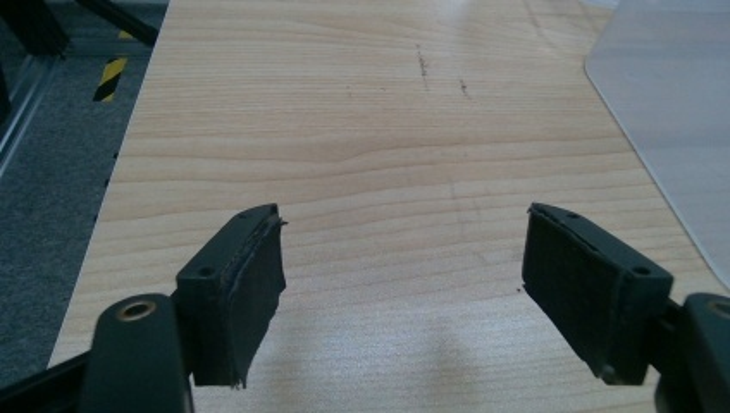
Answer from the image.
Estimate the distance between the camera and the spot at pixel 197,61. Report lengths in mm.
Answer: Approximately 197 mm.
What's the depth to the spot at pixel 128,95 (mm)?
Answer: Approximately 996 mm.
How far from the spot at pixel 197,61 is the spot at pixel 531,98 (mm)?
Answer: Approximately 179 mm.
What's the distance to the spot at pixel 429,353 from the camera position (mm)?
Answer: Approximately 123 mm.
how far away is the spot at pixel 226,315 from the camera in this shot
Report lengths in mm.
Answer: Approximately 67 mm.
